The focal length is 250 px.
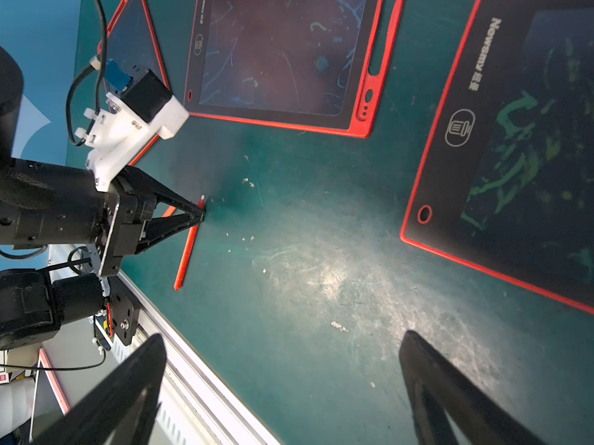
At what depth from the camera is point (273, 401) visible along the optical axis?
241 mm

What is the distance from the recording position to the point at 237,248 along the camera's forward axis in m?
0.254

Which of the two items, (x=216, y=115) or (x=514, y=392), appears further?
(x=216, y=115)

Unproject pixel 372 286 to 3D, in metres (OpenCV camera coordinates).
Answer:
(0.055, 0.043, 0.191)

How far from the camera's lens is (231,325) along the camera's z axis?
0.264 meters

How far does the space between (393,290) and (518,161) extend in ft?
0.331

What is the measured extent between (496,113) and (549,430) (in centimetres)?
16.4

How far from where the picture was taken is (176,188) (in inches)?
11.77

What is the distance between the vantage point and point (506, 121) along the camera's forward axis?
0.149 metres

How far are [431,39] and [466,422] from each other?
0.620 ft

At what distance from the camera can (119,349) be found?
15.11 inches

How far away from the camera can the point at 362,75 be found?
18.5 cm

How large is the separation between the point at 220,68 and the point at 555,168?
0.907ft

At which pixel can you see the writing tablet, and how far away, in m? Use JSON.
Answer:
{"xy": [279, 58], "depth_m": 0.219}

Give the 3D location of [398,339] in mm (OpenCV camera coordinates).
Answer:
(70, 75, 185)

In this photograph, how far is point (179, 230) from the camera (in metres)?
0.251

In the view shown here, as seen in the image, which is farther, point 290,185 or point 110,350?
point 110,350

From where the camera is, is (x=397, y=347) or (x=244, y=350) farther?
(x=244, y=350)
